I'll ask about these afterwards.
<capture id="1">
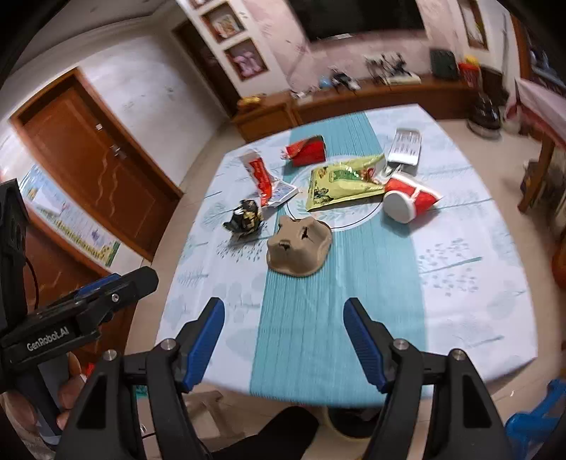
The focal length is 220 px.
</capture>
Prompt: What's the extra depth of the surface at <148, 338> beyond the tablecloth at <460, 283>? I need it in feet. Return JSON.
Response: {"value_ft": 3.4}

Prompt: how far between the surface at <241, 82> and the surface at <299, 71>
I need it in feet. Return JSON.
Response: {"value_ft": 1.7}

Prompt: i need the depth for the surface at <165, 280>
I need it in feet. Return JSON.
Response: {"value_ft": 5.0}

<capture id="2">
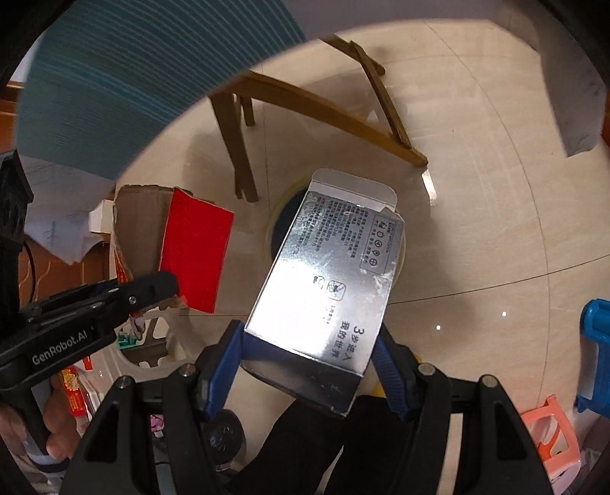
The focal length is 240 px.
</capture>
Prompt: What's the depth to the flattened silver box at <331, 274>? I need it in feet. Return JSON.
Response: {"value_ft": 0.4}

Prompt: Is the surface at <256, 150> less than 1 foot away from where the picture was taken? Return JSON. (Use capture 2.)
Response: {"value": false}

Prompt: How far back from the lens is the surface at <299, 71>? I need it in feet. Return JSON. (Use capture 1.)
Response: {"value_ft": 4.9}

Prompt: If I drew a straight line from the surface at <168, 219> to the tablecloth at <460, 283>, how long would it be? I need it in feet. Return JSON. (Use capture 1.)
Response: {"value_ft": 7.8}

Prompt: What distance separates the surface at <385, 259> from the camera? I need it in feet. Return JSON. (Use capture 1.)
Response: {"value_ft": 0.9}

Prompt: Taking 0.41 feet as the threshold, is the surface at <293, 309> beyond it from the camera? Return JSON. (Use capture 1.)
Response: {"value": true}

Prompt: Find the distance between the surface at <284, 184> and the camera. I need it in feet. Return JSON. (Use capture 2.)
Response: {"value_ft": 2.2}

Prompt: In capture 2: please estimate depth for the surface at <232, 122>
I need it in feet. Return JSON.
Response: {"value_ft": 1.0}

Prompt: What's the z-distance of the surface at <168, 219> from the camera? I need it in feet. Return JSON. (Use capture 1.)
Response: {"value_ft": 6.7}

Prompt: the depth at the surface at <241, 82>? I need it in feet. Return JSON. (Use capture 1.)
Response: {"value_ft": 5.1}

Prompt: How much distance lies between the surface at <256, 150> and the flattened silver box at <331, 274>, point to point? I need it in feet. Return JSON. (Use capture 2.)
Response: {"value_ft": 2.4}

